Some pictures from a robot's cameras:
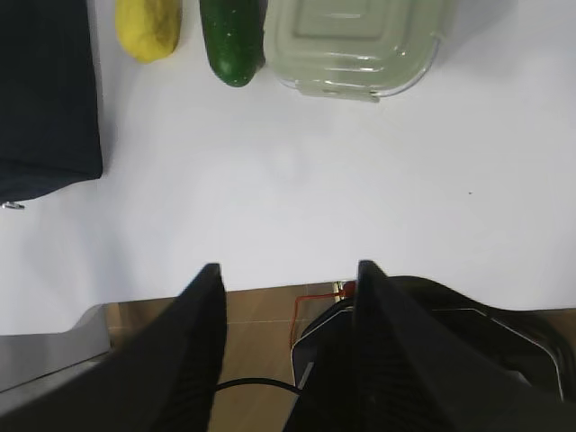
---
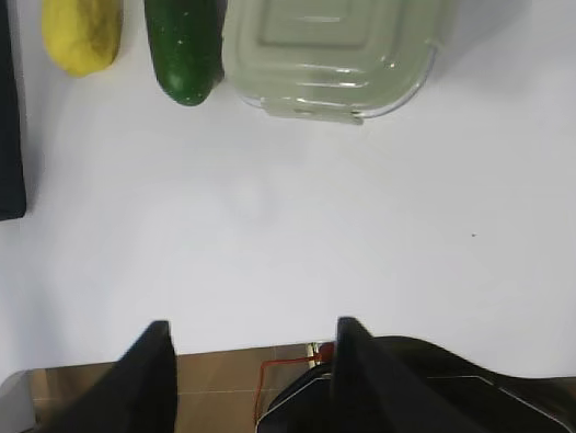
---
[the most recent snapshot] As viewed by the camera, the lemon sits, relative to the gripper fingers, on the left.
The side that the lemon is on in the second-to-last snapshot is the left.
